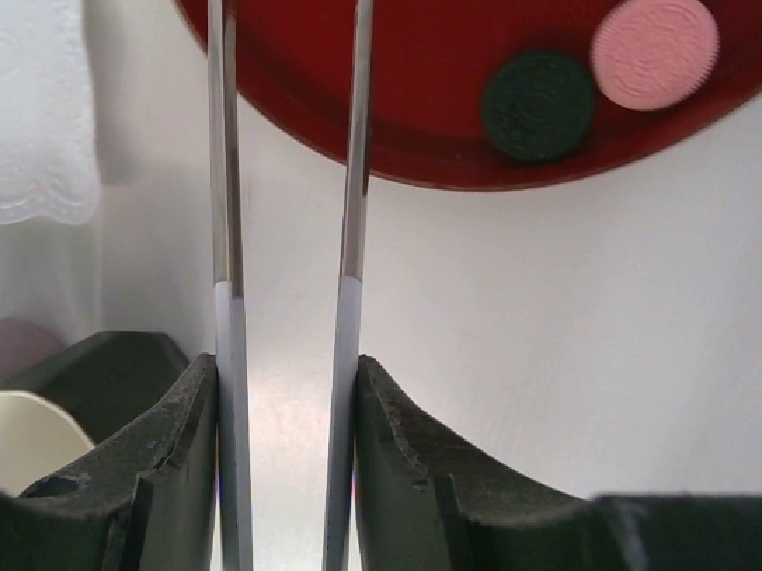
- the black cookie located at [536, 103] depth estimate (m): 0.252
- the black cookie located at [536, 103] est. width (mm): 45
